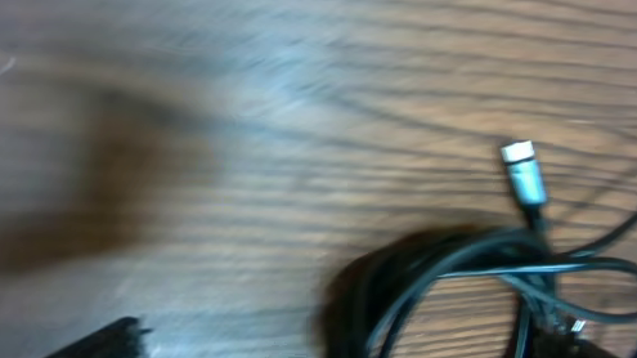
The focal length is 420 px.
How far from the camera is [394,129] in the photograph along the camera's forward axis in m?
0.147

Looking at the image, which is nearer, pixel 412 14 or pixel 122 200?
pixel 122 200

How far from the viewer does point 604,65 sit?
0.570 ft

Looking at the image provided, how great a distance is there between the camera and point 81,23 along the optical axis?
11.5 centimetres

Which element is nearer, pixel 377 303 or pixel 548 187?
pixel 377 303

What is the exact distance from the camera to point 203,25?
0.124m

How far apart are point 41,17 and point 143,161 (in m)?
0.043

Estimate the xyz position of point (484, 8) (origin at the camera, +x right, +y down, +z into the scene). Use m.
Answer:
(0.061, -0.063, 0.152)

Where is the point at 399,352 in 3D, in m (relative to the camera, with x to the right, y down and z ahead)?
(0.032, 0.068, 0.160)

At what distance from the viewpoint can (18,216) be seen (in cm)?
11.6

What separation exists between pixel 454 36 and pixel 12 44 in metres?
0.133

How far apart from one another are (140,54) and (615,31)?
188mm

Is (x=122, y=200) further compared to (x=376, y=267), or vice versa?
(x=376, y=267)

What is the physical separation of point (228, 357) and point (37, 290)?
0.192 ft

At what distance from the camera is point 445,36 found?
0.148 m

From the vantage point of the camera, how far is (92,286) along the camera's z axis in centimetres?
12.4

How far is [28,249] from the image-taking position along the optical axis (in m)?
0.118

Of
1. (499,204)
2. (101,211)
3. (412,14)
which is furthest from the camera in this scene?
(499,204)

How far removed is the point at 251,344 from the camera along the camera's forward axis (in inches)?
5.52

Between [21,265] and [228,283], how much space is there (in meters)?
0.056

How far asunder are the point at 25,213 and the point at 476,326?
16.4cm

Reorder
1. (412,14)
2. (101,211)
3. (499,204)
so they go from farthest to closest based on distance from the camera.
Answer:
(499,204) → (412,14) → (101,211)

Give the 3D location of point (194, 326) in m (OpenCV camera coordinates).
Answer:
(-0.039, 0.047, 0.134)
